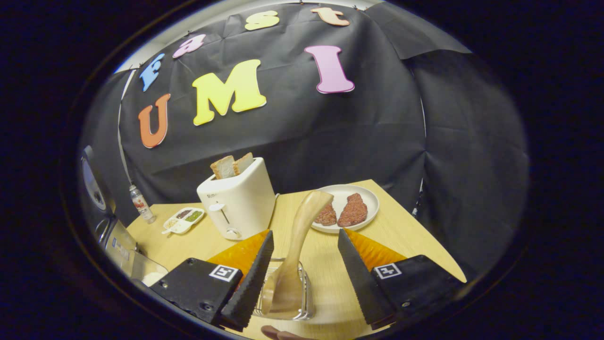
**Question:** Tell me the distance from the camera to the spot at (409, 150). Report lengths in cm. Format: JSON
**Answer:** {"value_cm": 61.5}

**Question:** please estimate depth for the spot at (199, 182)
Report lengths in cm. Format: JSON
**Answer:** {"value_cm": 61.2}

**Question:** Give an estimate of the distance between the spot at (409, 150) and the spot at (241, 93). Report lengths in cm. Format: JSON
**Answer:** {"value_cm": 84.0}

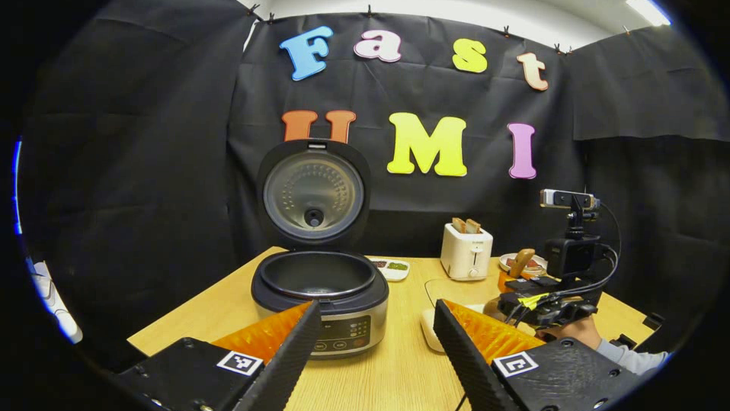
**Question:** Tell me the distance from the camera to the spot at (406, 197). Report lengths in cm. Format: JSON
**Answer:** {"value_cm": 100.6}

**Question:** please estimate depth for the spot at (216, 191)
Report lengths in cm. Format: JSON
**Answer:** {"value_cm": 90.7}

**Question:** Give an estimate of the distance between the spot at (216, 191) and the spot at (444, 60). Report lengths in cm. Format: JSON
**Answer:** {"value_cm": 125.7}

